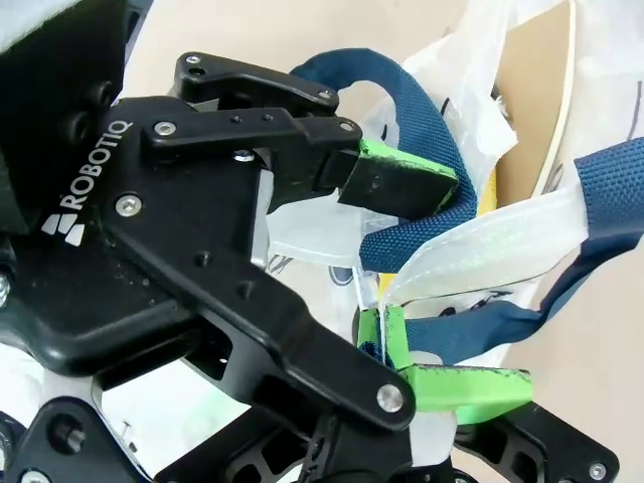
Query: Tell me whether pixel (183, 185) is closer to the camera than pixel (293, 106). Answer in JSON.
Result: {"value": true}
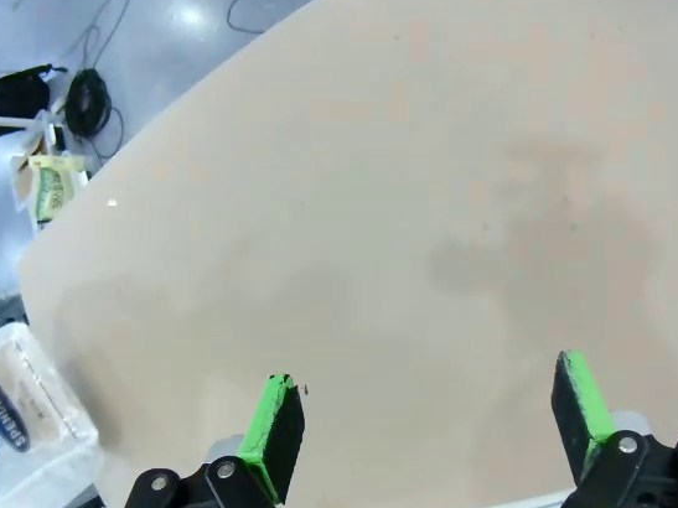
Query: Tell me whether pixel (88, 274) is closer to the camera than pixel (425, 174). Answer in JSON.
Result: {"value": false}
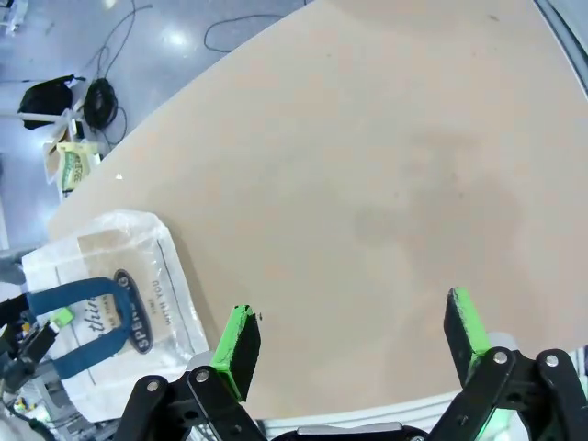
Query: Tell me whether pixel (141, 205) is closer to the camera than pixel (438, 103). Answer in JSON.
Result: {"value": false}
